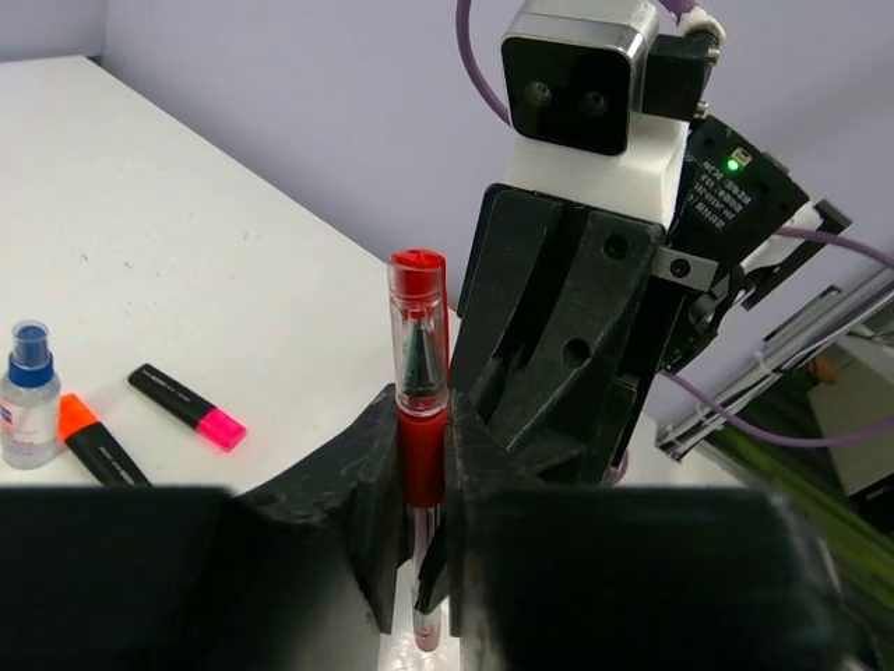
Is the orange-ended highlighter @ (88, 439) positioned to the left or right of the gripper in this frame? The orange-ended highlighter @ (88, 439)? left.
Checking alignment with the small blue-capped bottle: does the arm go left or right? From what I can see, left.
Looking at the image, how far left or right of the fingertips is the pink-ended highlighter @ (182, 401)? Answer in cm. Approximately 21.7 cm left.
